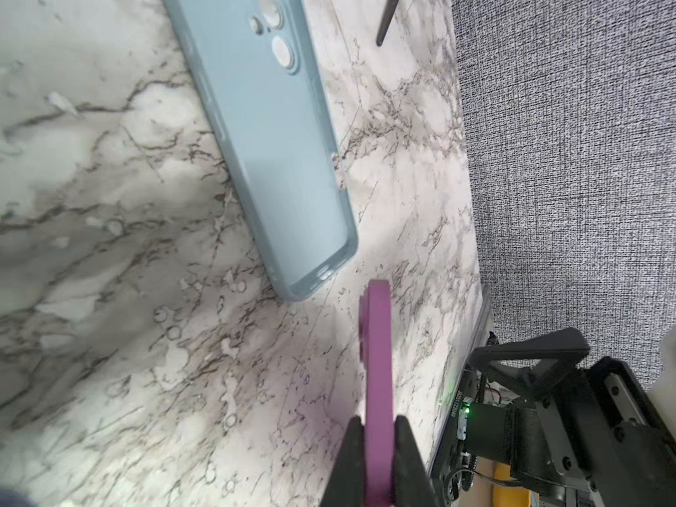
Given 3 inches, is the surface at column 131, row 376 nearer the camera than that?
Answer:
Nope
Compute the depth of the surface at column 550, row 355 in camera coordinates. Measure in inches.
Answer:
Around 7.5 inches.
Find out if the surface at column 372, row 166 is farther than 20 inches from the camera
Answer:
Nope
Is the surface at column 98, row 115 farther from the camera than the surface at column 277, row 44?
Answer:
Nope
